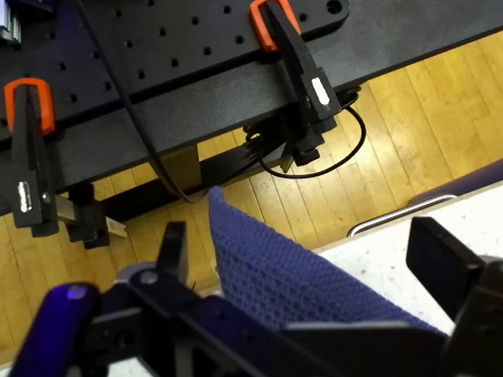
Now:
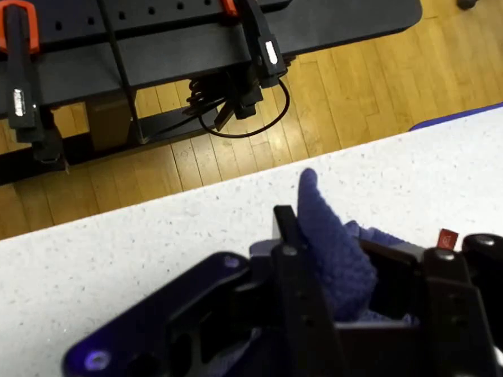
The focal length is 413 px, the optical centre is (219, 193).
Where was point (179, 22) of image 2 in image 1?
[208, 69]
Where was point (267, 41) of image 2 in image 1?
[314, 78]
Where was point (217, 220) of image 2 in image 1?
hidden
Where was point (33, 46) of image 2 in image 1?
[46, 126]
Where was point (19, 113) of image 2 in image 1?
[25, 209]
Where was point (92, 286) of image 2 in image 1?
out of view
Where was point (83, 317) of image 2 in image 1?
out of view
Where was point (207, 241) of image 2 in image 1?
hidden
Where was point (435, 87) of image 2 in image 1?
out of view
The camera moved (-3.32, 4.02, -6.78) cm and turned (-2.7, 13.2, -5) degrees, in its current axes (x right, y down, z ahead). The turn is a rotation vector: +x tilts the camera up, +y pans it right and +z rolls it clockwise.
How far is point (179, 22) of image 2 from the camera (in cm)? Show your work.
Same point in image 1: (208, 69)
Lens distortion: small
Without the rotation = (208, 69) rotated by (2.7, -13.2, 5) degrees = (122, 38)
Parallax in x = 122 − 179 = -57 px
Pixels from centre = 122 − 219 = -97 px
Depth = (focal length × move right − pixels from centre × move ahead) / parallax = (413 × (-3.32) − (-97) × (-6.78)) / (-57) = (-1371.16 − 657.66) / (-57) = -2028.82 / (-57) = 35.6 cm
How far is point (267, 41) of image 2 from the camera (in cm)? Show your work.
Same point in image 1: (314, 78)
Lens distortion: small
Without the rotation = (314, 78) rotated by (2.7, -13.2, 5) degrees = (228, 65)
Parallax in x = 228 − 267 = -39 px
Pixels from centre = 228 − 219 = 9 px
Depth = (focal length × move right − pixels from centre × move ahead) / parallax = (413 × (-3.32) − 9 × (-6.78)) / (-39) = (-1371.16 − (-61.02)) / (-39) = -1310.14 / (-39) = 33.6 cm
